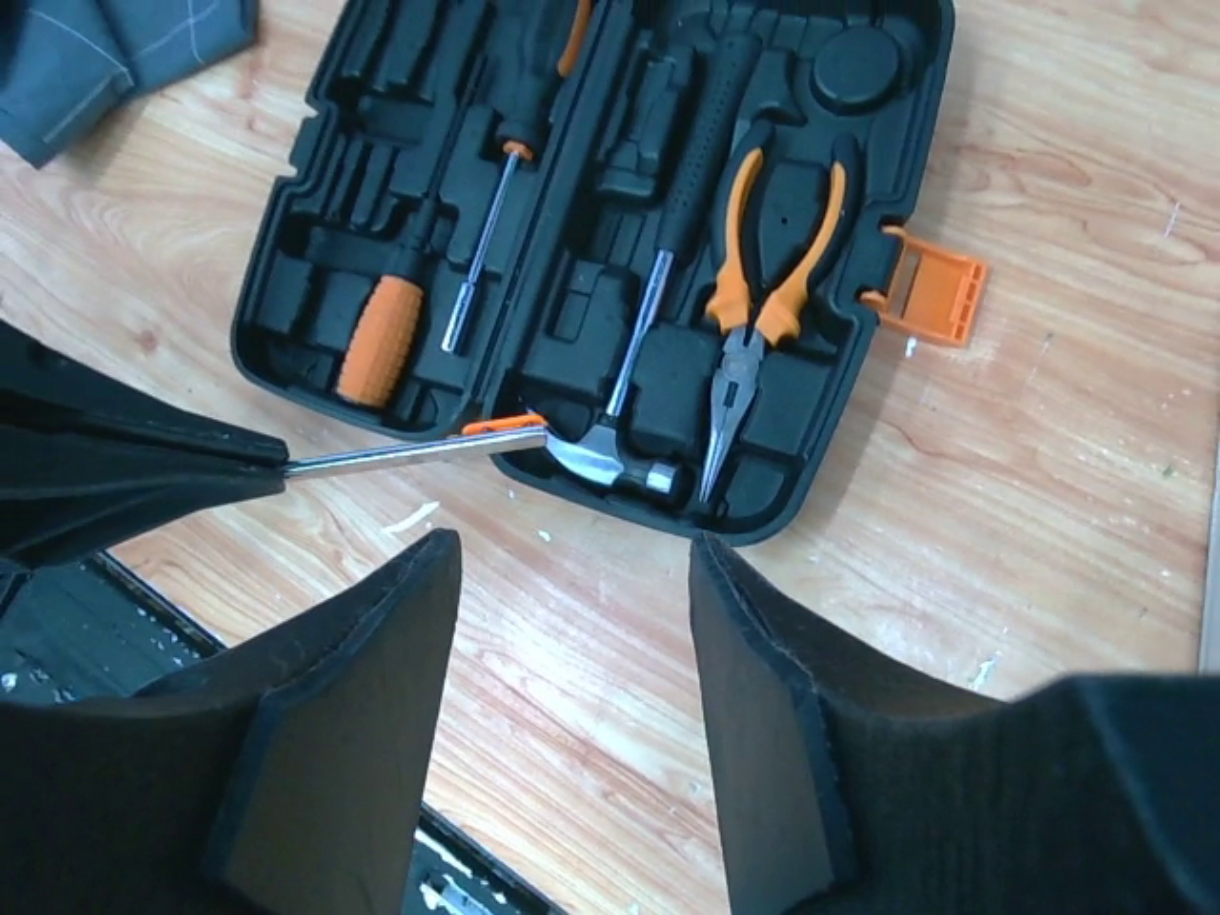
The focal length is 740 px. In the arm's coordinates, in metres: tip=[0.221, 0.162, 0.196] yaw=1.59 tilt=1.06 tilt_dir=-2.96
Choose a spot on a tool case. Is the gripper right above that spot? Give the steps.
Tool case: at (412, 86)
Going straight down, the gripper lands at: (703, 566)
Offset right in the image ≈ -0.139 m
Offset up in the image ≈ 0.242 m
Image right, in the arm's axes = (cos(yaw), sin(yaw)) = (cos(1.59), sin(1.59)) = (-0.019, 1.000)
Image up, in the arm's axes = (-sin(yaw), cos(yaw)) = (-1.000, -0.019)
Move = offset right * image right + offset up * image up = -0.139 * (-0.019, 1.000) + 0.242 * (-1.000, -0.019) = (-0.239, -0.144) m
Target = tip + move = (0.221, 0.162) + (-0.239, -0.144) = (-0.018, 0.018) m
Length of the move = sqrt((-0.239)^2 + (-0.144)^2) = 0.279 m
Lined up (within 0.02 m)? 0.279 >= 0.02, so no
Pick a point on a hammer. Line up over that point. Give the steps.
Hammer: at (595, 458)
Going straight down, the gripper lands at: (703, 566)
Offset right in the image ≈ -0.041 m
Offset up in the image ≈ 0.046 m
Image right, in the arm's axes = (cos(yaw), sin(yaw)) = (cos(1.59), sin(1.59)) = (-0.019, 1.000)
Image up, in the arm's axes = (-sin(yaw), cos(yaw)) = (-1.000, -0.019)
Move = offset right * image right + offset up * image up = -0.041 * (-0.019, 1.000) + 0.046 * (-1.000, -0.019) = (-0.045, -0.042) m
Target = tip + move = (0.221, 0.162) + (-0.045, -0.042) = (0.176, 0.120) m
Length of the move = sqrt((-0.045)^2 + (-0.042)^2) = 0.062 m
Lined up before the move (within 0.02 m)? 0.062 >= 0.02, so no
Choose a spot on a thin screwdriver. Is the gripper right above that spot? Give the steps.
Thin screwdriver: at (548, 52)
Going straight down, the gripper lands at: (703, 566)
Offset right in the image ≈ -0.061 m
Offset up in the image ≈ 0.236 m
Image right, in the arm's axes = (cos(yaw), sin(yaw)) = (cos(1.59), sin(1.59)) = (-0.019, 1.000)
Image up, in the arm's axes = (-sin(yaw), cos(yaw)) = (-1.000, -0.019)
Move = offset right * image right + offset up * image up = -0.061 * (-0.019, 1.000) + 0.236 * (-1.000, -0.019) = (-0.235, -0.065) m
Target = tip + move = (0.221, 0.162) + (-0.235, -0.065) = (-0.014, 0.097) m
Length of the move = sqrt((-0.235)^2 + (-0.065)^2) = 0.244 m
Lined up (within 0.02 m)? 0.244 >= 0.02, so no
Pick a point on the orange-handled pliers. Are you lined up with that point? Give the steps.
Orange-handled pliers: at (731, 305)
Going straight down, the gripper lands at: (703, 566)
Offset right in the image ≈ 0.018 m
Offset up in the image ≈ 0.107 m
Image right, in the arm's axes = (cos(yaw), sin(yaw)) = (cos(1.59), sin(1.59)) = (-0.019, 1.000)
Image up, in the arm's axes = (-sin(yaw), cos(yaw)) = (-1.000, -0.019)
Move = offset right * image right + offset up * image up = 0.018 * (-0.019, 1.000) + 0.107 * (-1.000, -0.019) = (-0.107, 0.016) m
Target = tip + move = (0.221, 0.162) + (-0.107, 0.016) = (0.114, 0.178) m
Length of the move = sqrt((-0.107)^2 + 0.016^2) = 0.108 m
Lined up (within 0.02 m)? 0.108 >= 0.02, so no
